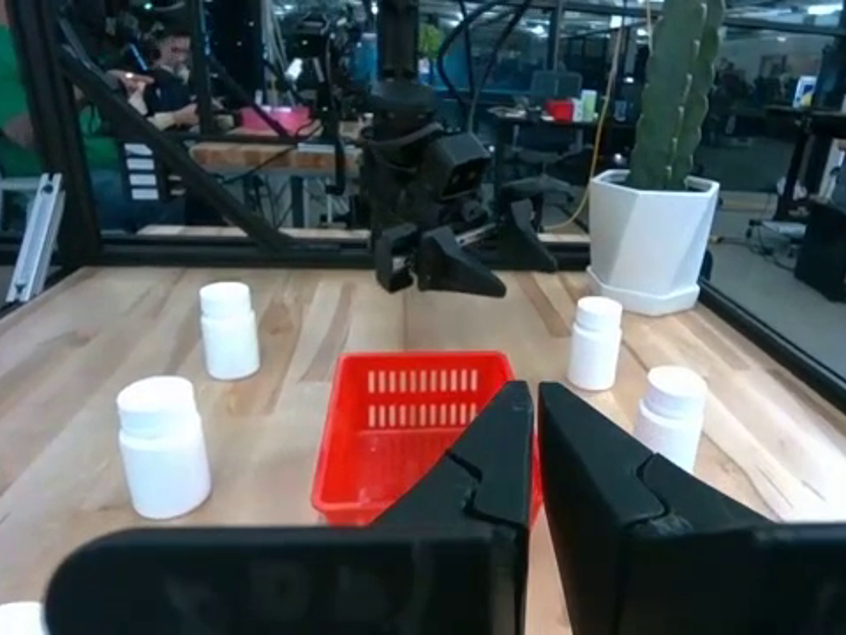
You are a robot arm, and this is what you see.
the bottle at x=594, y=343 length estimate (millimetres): 76
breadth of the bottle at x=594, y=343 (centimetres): 4
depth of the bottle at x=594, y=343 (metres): 0.46
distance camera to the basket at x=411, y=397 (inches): 16
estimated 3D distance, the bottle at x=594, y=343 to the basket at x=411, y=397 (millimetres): 155
